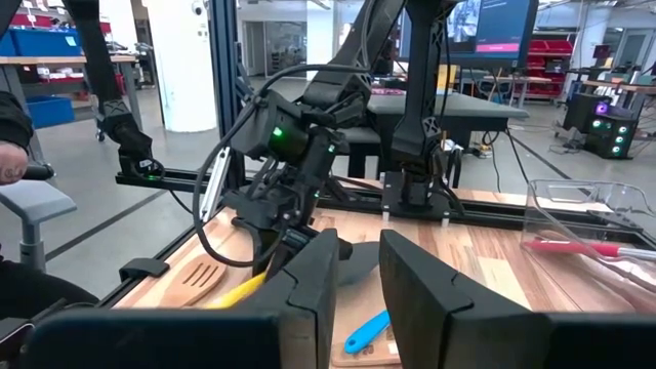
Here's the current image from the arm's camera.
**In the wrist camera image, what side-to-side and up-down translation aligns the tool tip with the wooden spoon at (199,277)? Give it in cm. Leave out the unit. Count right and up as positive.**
[-18.1, -21.1]

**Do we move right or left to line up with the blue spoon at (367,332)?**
right

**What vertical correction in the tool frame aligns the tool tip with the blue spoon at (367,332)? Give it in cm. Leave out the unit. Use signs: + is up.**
-20.8

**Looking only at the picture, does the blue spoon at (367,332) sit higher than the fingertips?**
no

